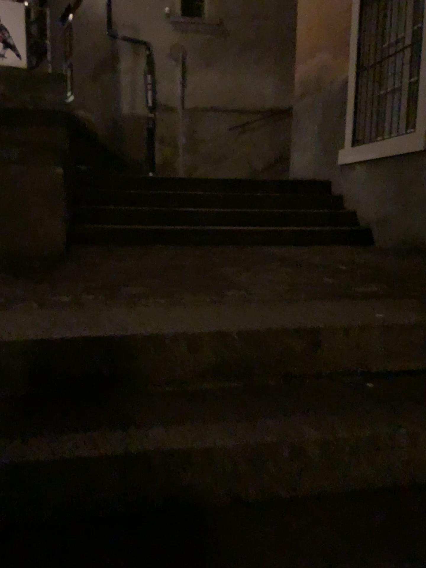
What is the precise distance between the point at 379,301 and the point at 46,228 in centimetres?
184

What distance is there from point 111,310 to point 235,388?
0.48m

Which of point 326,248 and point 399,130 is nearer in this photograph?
point 326,248

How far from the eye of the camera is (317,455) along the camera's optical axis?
1124mm

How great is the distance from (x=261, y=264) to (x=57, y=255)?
3.89 ft

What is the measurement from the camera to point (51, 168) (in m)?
2.63

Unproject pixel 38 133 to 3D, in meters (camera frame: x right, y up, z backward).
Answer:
(-0.96, 0.79, -2.59)

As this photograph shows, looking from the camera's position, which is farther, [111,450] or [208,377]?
[208,377]

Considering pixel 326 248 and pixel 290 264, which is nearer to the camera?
pixel 290 264

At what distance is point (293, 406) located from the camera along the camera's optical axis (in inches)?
49.9

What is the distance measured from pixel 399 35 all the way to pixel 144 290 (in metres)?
3.74

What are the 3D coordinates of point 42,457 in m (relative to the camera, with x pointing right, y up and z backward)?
(-0.37, -0.39, -1.02)

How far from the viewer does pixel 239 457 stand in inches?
43.3

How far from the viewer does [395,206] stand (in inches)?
158

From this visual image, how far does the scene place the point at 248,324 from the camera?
1446mm

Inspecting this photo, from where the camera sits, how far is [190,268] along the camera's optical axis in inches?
98.0

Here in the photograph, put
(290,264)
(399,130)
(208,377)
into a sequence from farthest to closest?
(399,130) → (290,264) → (208,377)

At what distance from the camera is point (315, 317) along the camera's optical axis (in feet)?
5.03

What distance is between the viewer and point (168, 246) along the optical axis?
141 inches

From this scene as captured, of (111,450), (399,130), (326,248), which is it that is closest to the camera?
(111,450)

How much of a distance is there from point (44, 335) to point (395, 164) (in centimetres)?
357

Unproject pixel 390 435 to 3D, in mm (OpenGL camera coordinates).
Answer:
(444, -391, -1178)

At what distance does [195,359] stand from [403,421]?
0.58 meters
